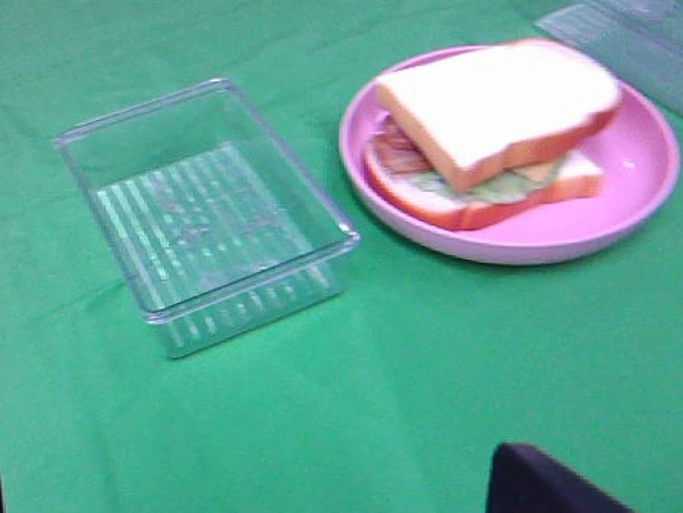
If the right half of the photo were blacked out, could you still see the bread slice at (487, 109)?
no
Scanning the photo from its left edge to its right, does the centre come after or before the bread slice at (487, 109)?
before
